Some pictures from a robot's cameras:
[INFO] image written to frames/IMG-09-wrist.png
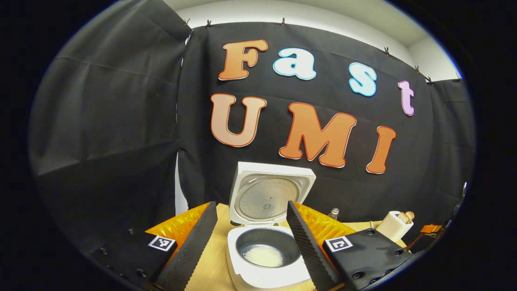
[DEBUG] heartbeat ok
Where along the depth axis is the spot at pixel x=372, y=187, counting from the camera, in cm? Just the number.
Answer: 66.6
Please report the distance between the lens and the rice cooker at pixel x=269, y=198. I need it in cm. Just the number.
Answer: 41.3
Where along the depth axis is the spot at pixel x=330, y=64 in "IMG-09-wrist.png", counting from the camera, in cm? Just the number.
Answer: 64.2
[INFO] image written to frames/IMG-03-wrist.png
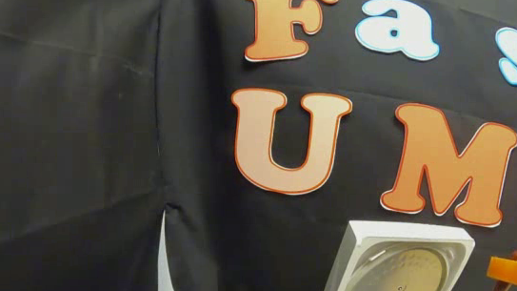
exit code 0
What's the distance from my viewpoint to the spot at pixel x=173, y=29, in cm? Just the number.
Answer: 92.6
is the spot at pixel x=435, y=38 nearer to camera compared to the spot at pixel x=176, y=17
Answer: Yes
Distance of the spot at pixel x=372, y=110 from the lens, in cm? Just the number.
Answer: 74.5
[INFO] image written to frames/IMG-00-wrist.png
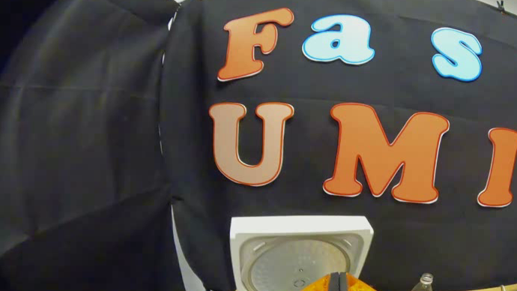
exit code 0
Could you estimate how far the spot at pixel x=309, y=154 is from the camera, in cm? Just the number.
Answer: 71.8
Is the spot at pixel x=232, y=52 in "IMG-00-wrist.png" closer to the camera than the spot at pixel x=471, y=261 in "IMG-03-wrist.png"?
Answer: No
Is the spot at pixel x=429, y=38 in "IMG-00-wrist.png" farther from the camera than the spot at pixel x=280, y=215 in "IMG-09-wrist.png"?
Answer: Yes
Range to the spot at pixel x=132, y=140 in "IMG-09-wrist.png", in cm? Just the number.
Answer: 50.5
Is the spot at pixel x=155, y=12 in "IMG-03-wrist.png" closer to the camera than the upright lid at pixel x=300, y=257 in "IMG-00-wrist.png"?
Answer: No
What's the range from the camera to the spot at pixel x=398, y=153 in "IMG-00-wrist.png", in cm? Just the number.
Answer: 60.1
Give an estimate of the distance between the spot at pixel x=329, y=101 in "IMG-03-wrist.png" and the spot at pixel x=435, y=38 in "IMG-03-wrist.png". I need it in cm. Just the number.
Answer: 38.9
